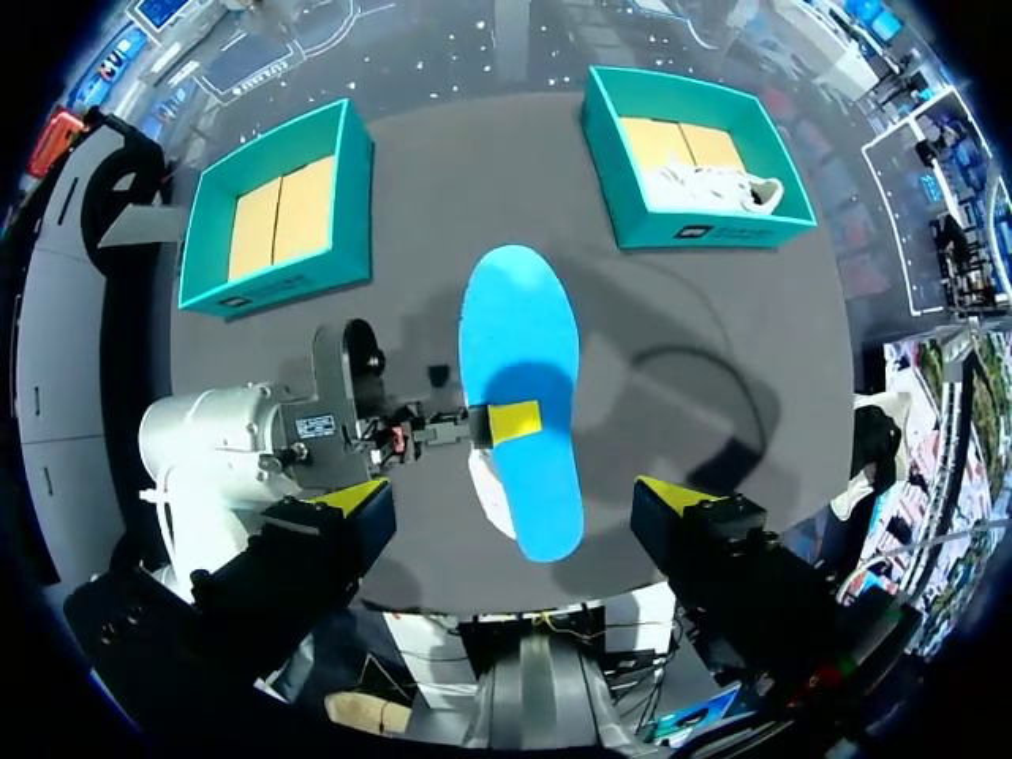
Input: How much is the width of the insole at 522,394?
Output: 0.076 m
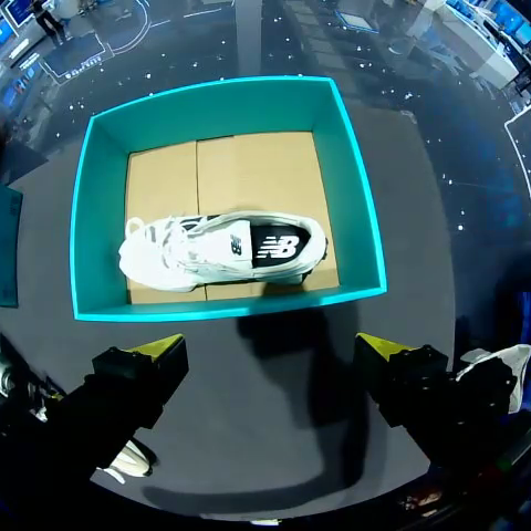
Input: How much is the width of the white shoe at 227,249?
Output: 0.078 m
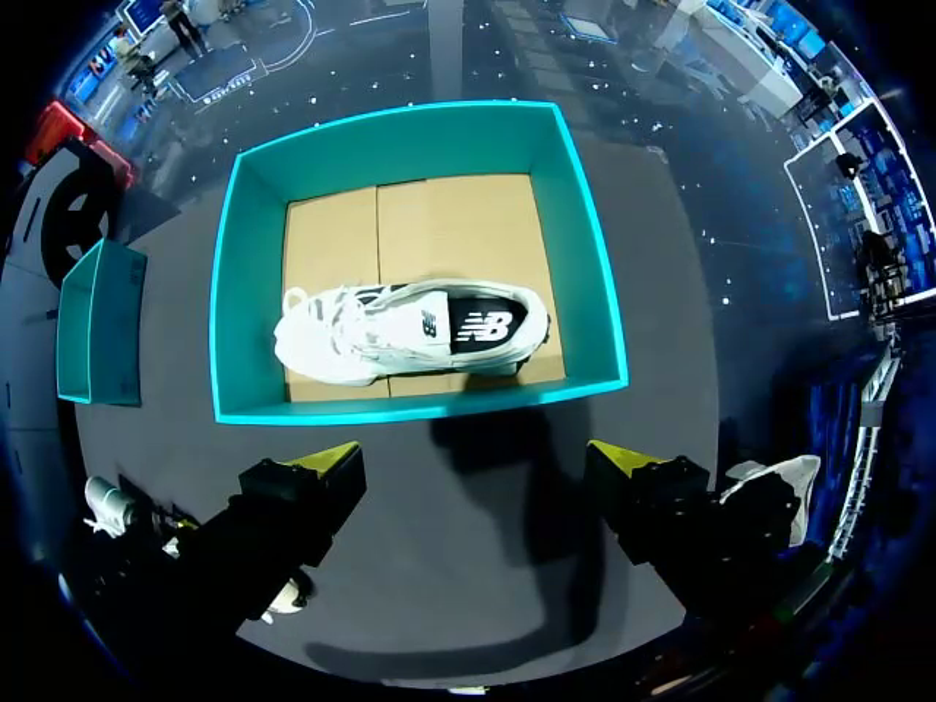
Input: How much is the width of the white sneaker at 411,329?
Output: 0.080 m
